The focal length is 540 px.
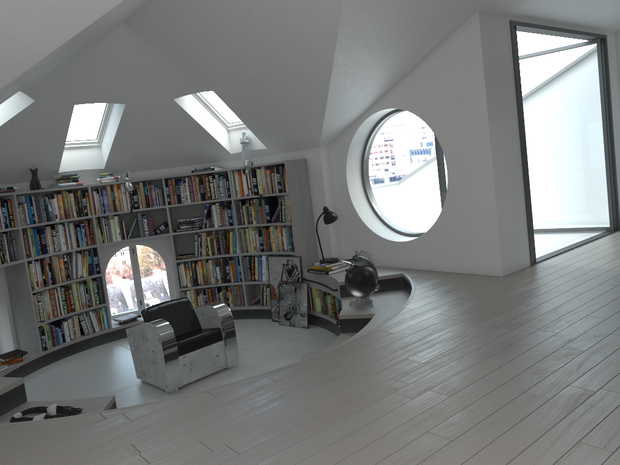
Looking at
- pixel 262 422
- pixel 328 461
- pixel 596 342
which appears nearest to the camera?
pixel 328 461

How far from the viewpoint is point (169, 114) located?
656 centimetres

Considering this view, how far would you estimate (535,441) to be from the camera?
2192 mm

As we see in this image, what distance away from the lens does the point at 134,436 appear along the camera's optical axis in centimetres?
267

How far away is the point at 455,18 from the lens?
190 inches

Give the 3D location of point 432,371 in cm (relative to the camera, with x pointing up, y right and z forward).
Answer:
(-88, 69, 303)

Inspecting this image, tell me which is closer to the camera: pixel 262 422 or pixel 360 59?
pixel 262 422

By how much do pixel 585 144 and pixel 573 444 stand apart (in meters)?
27.3

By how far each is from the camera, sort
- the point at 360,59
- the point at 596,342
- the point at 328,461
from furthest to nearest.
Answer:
the point at 360,59 > the point at 596,342 > the point at 328,461

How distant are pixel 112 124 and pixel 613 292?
5674 millimetres

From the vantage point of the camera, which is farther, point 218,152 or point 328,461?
point 218,152

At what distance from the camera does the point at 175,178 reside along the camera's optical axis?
24.3 feet

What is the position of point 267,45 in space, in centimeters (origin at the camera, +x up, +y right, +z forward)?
(154, -38, 483)

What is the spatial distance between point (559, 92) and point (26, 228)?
26.1 meters

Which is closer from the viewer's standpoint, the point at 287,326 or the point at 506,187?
the point at 506,187

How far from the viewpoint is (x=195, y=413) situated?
2848 millimetres

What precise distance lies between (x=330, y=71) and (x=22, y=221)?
4.01 m

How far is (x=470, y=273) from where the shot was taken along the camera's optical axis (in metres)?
5.32

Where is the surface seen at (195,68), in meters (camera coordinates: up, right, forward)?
(1.57, -1.21, 5.69)

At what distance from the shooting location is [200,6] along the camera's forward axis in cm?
459

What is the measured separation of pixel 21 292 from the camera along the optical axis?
6213 mm

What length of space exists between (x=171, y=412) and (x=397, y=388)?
4.03 feet

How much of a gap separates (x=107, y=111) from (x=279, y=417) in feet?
16.9
